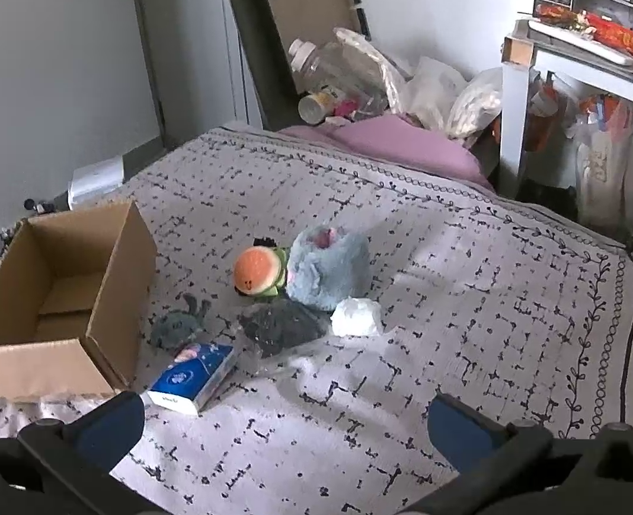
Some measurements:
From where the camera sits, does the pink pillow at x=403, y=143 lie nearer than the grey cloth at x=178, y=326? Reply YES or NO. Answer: NO.
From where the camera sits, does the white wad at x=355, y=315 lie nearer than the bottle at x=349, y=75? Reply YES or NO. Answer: YES.
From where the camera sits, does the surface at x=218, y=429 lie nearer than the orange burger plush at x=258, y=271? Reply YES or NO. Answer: YES.
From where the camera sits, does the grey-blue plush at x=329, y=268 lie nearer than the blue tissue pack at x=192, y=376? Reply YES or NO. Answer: NO.
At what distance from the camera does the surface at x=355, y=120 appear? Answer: 85.3 centimetres.
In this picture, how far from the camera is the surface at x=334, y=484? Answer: 30.2 centimetres.
